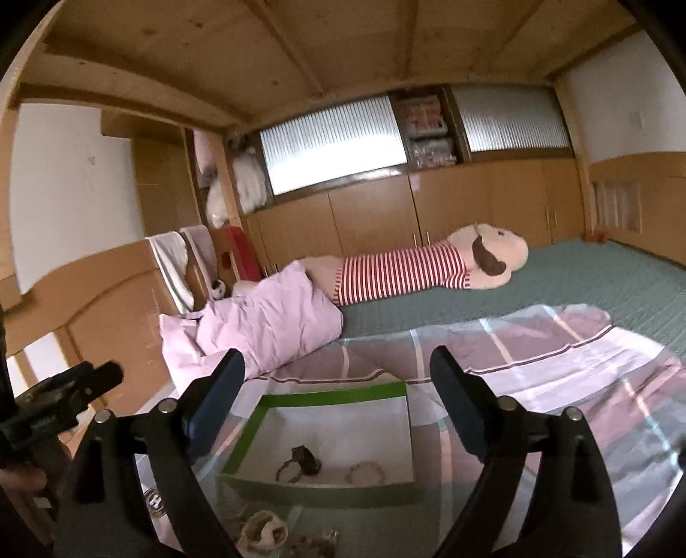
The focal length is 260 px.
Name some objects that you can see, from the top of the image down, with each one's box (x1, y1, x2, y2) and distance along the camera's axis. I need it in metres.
wooden cabinet: [488, 160, 551, 248], 1.052 m
wooden cabinet: [410, 164, 492, 245], 1.119 m
wooden cabinet: [329, 175, 421, 256], 1.192 m
wooden cabinet: [256, 192, 342, 271], 1.274 m
plush dog toy: [301, 224, 528, 306], 0.879 m
white towel: [147, 232, 194, 314], 0.751 m
green and white box: [222, 382, 417, 508], 0.394 m

